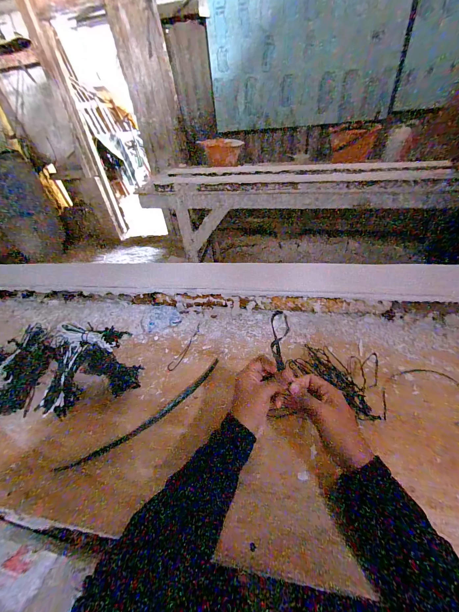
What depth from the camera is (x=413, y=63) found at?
59.31 inches

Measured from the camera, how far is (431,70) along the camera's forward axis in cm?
148.7

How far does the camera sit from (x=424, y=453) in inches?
15.25

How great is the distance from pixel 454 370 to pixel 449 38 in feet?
6.429

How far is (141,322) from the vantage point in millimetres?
633

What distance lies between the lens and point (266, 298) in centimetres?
61.4

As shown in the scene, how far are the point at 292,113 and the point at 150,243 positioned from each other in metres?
1.625

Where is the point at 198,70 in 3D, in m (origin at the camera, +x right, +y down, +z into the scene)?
(-0.213, -1.623, 1.804)

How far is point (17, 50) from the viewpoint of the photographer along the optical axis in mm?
1824

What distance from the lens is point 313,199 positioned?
135.1cm

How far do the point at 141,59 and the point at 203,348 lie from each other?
216.3 centimetres

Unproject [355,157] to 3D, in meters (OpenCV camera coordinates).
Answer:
(0.737, -0.870, 1.532)

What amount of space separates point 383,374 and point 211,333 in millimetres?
354

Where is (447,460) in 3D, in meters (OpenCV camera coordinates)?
(0.317, 0.224, 0.379)

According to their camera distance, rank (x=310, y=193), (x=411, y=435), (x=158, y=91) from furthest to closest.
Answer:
1. (x=158, y=91)
2. (x=310, y=193)
3. (x=411, y=435)

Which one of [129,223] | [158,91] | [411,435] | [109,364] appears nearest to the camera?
[411,435]

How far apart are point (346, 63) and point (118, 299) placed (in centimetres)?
203.9

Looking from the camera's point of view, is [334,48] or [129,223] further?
[129,223]

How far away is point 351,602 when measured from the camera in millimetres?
293

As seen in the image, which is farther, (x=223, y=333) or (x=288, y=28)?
(x=288, y=28)

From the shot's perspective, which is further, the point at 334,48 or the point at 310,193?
the point at 334,48

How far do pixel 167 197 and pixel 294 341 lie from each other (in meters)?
1.204

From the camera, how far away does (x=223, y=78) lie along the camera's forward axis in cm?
181.2
